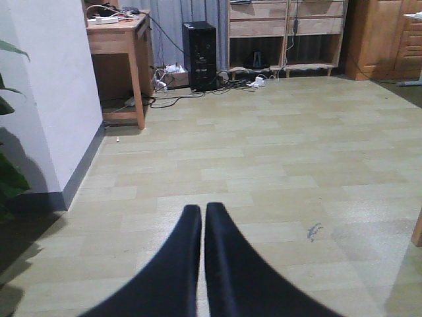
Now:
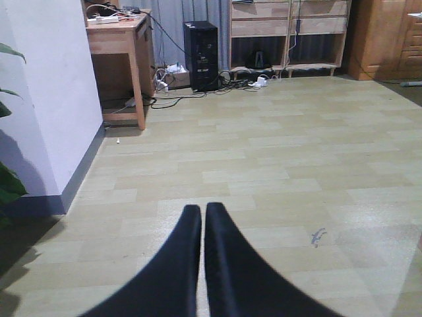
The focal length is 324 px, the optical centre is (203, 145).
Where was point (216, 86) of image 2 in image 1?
[215, 86]
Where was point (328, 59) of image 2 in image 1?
[325, 59]
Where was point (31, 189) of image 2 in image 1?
[33, 185]
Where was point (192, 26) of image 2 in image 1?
[190, 26]
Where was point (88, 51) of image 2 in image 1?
[88, 51]
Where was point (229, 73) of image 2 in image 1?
[228, 73]
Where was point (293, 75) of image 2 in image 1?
[290, 75]
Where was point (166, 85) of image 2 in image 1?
[165, 85]
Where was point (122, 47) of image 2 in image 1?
[122, 47]
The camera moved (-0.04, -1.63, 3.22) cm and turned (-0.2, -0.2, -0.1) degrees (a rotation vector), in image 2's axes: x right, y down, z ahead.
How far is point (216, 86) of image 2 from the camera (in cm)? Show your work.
In image 1: (215, 86)
Lens distortion: small
With the camera's turn undone = (215, 86) rotated by (0.2, 0.2, 0.1) degrees = (216, 85)
Parallax in y = 85 - 86 = -1 px, too small to triangulate
Depth: about 317.5 cm
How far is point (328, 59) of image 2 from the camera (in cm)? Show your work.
In image 1: (325, 59)
Lens distortion: small
With the camera's turn undone = (325, 59) rotated by (0.2, 0.2, 0.1) degrees = (327, 58)
Parallax in x = 327 - 328 = -1 px, too small to triangulate
Depth: about 364.7 cm
